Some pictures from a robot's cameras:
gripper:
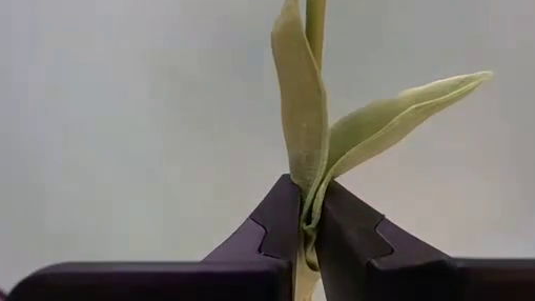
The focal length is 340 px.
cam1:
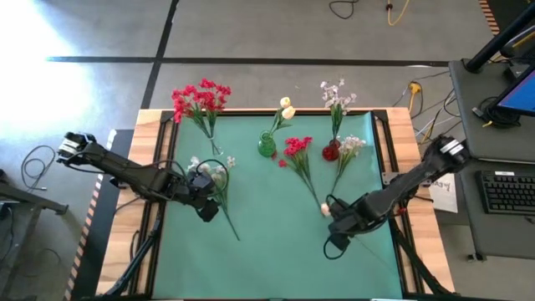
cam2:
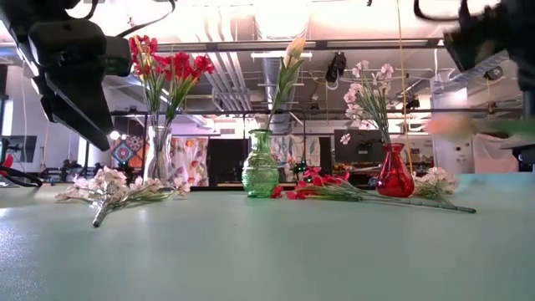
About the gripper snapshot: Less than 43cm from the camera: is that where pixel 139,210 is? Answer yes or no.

yes

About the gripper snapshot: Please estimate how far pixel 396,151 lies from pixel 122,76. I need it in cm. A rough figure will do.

A string stretched from pixel 396,151 to pixel 122,76 would measure 14cm.

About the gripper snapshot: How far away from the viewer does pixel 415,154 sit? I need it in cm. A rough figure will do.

Measured from the camera, pixel 415,154 is 17cm away.

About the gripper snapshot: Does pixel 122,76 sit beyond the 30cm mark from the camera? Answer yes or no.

no

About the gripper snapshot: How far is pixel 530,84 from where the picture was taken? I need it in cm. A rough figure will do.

Pixel 530,84 has a depth from the camera of 15cm.

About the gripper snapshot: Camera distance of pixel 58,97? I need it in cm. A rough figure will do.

Along the camera's viewing axis, pixel 58,97 is 18cm out.

